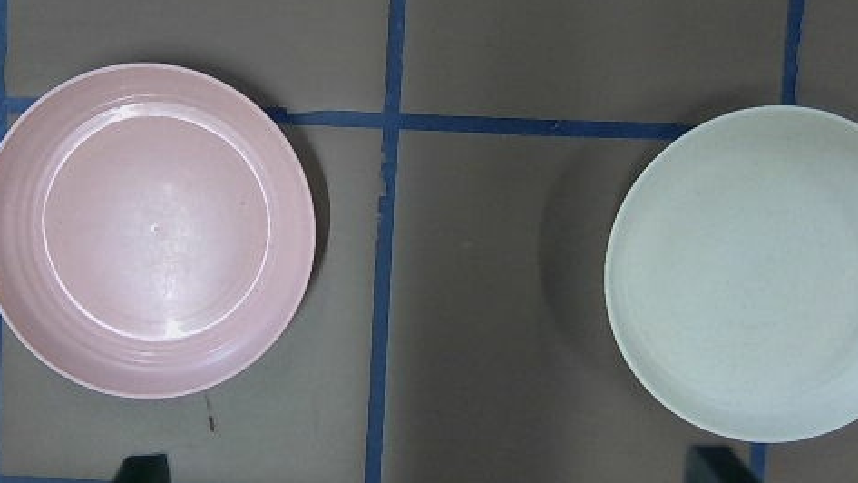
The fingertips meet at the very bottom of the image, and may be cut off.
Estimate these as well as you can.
In the pointing direction, the distance still to close between the jaws and the pink plate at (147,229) is 36 cm.
